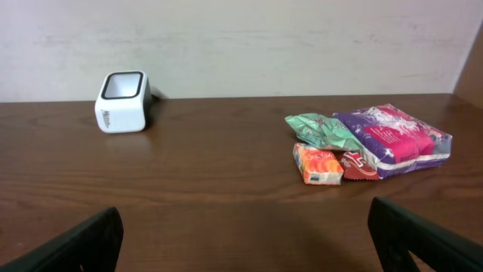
right or left: where does the larger purple packet at (406, 146) have to go to get to the green packet at (311, 127)?
A) left
B) right
Answer: A
Would you say the green packet at (311, 127) is wider than 2 centimetres?
A) No
B) Yes
Answer: B
